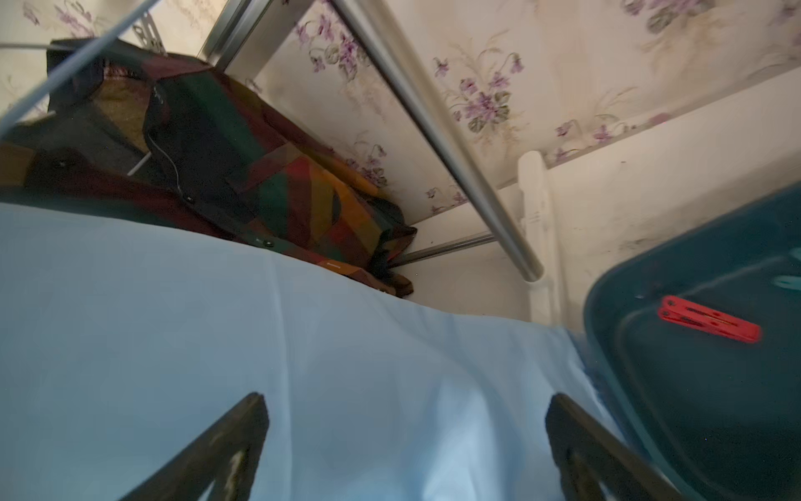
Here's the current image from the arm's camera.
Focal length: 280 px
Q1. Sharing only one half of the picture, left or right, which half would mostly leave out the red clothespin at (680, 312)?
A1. Left

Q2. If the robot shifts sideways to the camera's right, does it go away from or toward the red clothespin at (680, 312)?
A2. Toward

